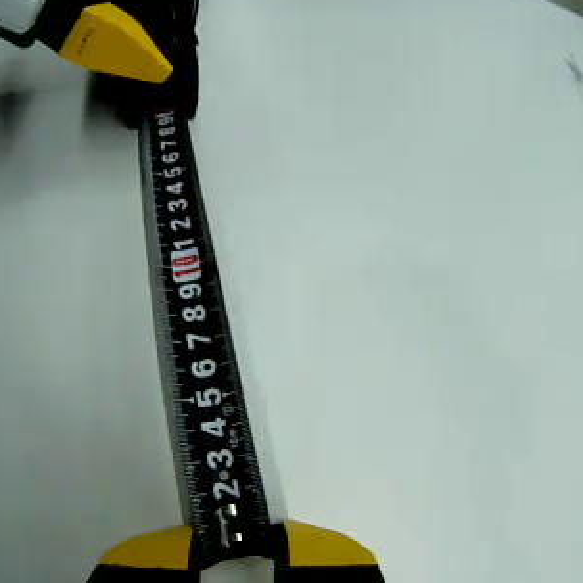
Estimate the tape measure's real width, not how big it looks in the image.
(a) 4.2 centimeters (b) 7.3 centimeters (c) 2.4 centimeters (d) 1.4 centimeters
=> c
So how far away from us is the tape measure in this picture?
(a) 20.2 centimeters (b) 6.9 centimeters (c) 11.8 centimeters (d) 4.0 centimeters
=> c
